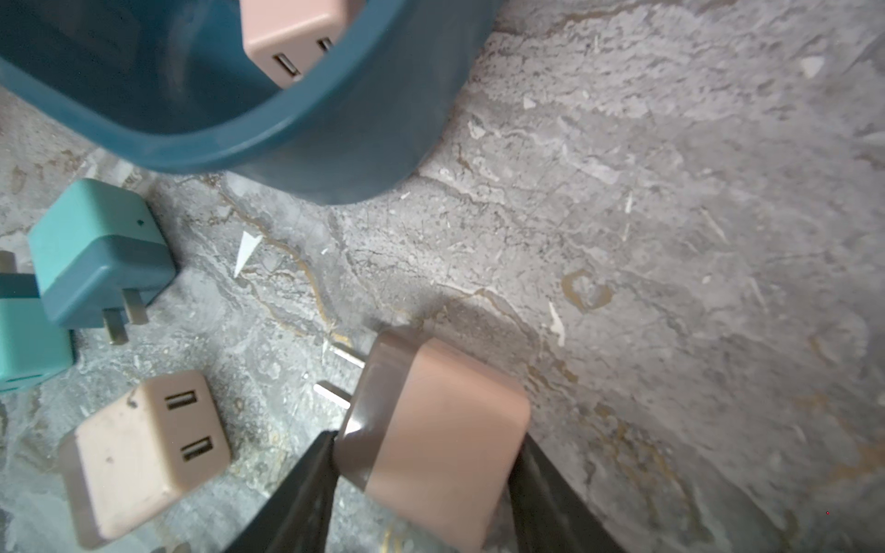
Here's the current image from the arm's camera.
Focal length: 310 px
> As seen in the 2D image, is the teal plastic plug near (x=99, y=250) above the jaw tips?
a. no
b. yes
b.
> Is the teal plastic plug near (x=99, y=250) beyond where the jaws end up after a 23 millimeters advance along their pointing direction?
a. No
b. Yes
b.
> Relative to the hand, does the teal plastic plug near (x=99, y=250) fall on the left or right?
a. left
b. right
a.
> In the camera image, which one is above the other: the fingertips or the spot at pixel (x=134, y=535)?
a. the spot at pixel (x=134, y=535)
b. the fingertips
b.
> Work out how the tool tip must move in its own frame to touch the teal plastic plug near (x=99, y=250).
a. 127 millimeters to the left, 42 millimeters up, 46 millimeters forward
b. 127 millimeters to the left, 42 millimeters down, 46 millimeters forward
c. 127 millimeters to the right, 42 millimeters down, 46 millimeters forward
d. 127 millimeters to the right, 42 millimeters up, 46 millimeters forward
a.
